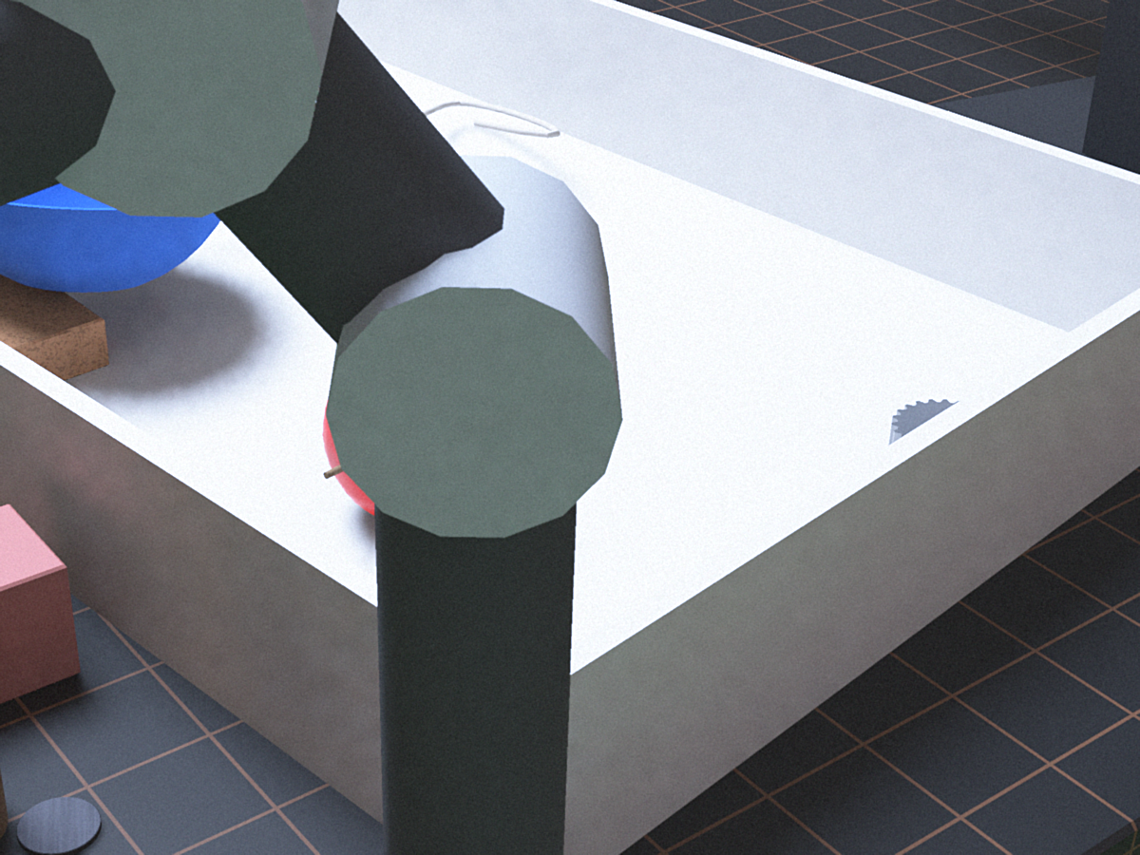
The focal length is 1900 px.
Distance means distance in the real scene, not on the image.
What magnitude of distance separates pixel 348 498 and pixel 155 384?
0.363 feet

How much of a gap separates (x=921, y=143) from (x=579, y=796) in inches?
15.84

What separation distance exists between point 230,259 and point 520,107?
0.21 meters

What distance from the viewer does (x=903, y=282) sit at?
0.82 m

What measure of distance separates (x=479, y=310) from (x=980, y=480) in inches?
12.25

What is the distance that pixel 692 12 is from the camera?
1.12m

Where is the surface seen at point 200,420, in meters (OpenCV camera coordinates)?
(-0.136, -0.003, 0.702)

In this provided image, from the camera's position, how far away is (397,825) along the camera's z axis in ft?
1.35

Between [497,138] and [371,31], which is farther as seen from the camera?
[371,31]

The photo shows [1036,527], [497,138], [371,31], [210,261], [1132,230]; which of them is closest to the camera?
[1036,527]

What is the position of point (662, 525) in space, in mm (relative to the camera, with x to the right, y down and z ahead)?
(32, 34, 651)

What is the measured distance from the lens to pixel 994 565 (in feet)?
2.08

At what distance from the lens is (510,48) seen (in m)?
0.95

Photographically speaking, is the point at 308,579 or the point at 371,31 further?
the point at 371,31

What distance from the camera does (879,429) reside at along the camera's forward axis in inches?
27.98

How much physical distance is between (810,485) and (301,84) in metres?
0.40

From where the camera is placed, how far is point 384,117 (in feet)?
1.08

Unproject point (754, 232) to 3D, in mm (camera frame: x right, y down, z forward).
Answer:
(83, -88, 856)

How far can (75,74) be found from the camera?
0.991 feet

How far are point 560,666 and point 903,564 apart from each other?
8.50 inches

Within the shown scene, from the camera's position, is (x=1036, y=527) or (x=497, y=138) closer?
(x=1036, y=527)

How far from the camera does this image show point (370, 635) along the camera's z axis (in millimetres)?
495

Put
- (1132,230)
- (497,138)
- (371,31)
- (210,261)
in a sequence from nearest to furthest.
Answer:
(1132,230), (210,261), (497,138), (371,31)
